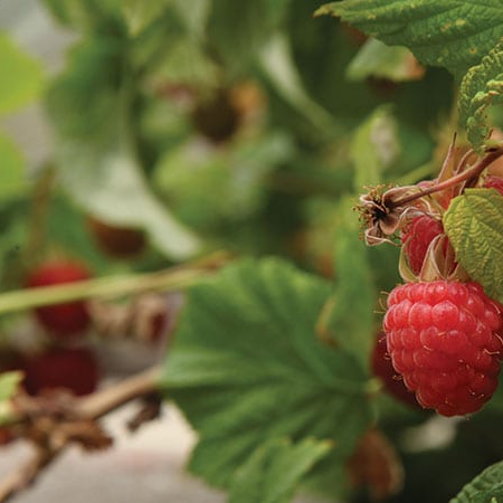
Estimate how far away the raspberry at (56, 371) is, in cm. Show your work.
Opposite edges: (23, 369), (99, 371)
Actual span: about 2.8 cm
Span in pixels = sqrt((99 - 23)^2 + (371 - 369)^2) = 76 px
Focal length: about 3150 px
Depth = focal length * actual span / span in pixels = 3150 * 2.8 / 76 = 116.1 cm
